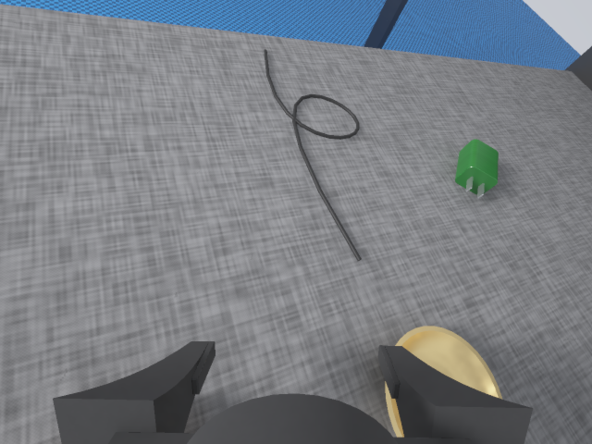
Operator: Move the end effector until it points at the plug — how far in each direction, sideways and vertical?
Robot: 16.5 cm to the right; 6.2 cm up
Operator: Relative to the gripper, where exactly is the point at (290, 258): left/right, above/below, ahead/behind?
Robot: 0.6 cm to the left; 0.8 cm up; 8.3 cm forward
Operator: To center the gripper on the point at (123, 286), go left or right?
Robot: left
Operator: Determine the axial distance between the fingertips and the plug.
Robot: about 17.6 cm
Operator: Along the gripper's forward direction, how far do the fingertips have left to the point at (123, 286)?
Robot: about 4.3 cm
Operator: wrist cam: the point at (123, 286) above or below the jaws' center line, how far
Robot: 0.8 cm up
